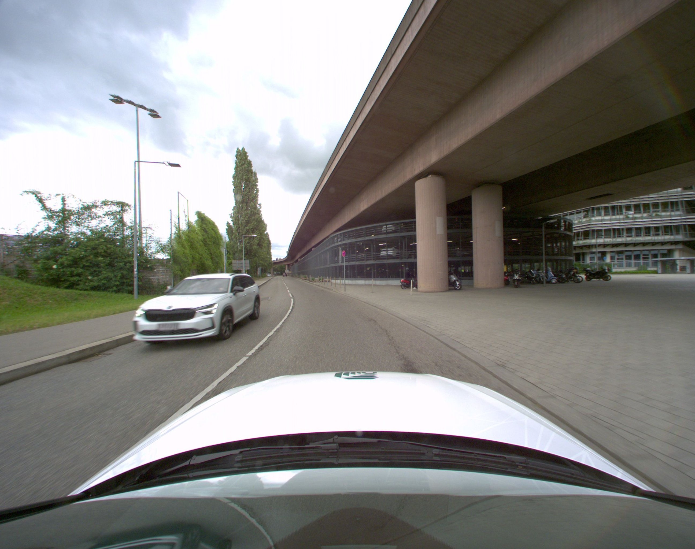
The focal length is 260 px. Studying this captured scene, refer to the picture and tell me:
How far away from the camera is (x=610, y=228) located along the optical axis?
155 ft

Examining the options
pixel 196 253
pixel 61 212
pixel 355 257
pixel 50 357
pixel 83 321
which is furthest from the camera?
pixel 355 257

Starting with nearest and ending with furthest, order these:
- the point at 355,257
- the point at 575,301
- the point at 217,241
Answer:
the point at 575,301 → the point at 355,257 → the point at 217,241

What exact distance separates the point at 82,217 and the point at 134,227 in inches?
94.4

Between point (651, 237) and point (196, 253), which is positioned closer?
point (196, 253)

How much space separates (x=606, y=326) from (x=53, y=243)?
24.4 meters

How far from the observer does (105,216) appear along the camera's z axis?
53.1 feet

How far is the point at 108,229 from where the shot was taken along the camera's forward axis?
16136 mm

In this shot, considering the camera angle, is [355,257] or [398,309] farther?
[355,257]

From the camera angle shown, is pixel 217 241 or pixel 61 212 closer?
pixel 61 212

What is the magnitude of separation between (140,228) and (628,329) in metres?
23.2

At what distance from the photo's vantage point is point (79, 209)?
1542 centimetres

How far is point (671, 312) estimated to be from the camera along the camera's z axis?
673 cm

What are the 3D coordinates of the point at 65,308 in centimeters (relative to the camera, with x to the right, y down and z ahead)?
(-1277, 155, 1156)

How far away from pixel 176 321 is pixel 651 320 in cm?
1100

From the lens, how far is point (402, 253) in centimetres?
2915

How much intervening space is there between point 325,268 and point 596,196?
3233cm

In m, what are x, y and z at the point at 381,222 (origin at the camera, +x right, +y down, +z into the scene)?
(3.67, -6.39, 33.17)

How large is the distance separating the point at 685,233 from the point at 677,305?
71.7m

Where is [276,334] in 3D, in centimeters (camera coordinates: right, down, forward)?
(-191, 153, 653)

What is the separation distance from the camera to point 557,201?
24957 millimetres

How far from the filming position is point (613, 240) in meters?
49.0

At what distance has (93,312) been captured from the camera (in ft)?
32.1
